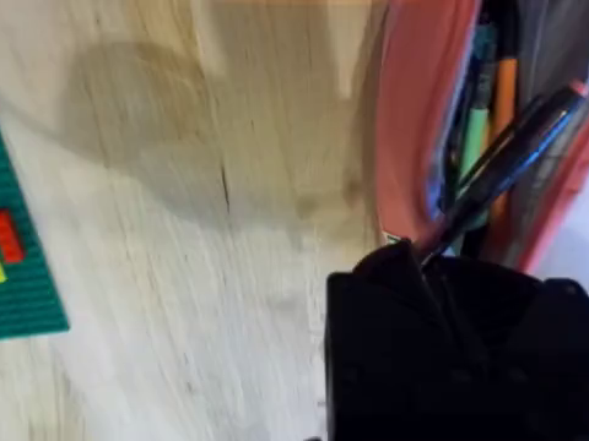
<question>Is the spot at pixel [209, 252] nearer to the point the photo was taken from than the spot at pixel [450, 386]?</question>
<answer>nope</answer>
<question>I want to know how far the spot at pixel [495, 230] is from the camera. No need to be exact.</question>
<answer>269 mm</answer>
<question>How far away does the black pen seen at [522, 146] sit from the point where this was shot? No need to be exact.</question>
<answer>176 mm</answer>
<question>Could you check which is nearer to the camera, the spot at pixel [227, 33] or the spot at pixel [222, 260]?</question>
<answer>the spot at pixel [227, 33]</answer>
<question>Work out how far the black pen seen at [522, 146] is from the spot at pixel [222, 260]. No need to be exact.</question>
<answer>203 mm</answer>
<question>How far off is the spot at pixel [319, 107] from whoever took this picture? No need to be exact.</question>
<answer>272 mm</answer>
